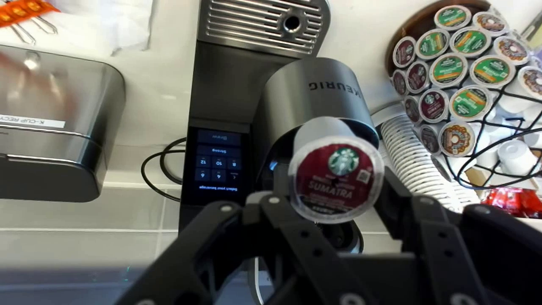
(1) depth of the spot at pixel x=276, y=136
Solution: 0.304 m.
(2) Compute the depth of the spot at pixel x=6, y=183 in camera coordinates.
Solution: 0.446 m.
(3) Please report the distance between the lens and the spot at pixel x=454, y=195.
Solution: 0.594 m.
(4) Which object, the spot at pixel x=285, y=62 or the spot at pixel x=359, y=148, has more distance to the camera?
Solution: The spot at pixel x=285, y=62.
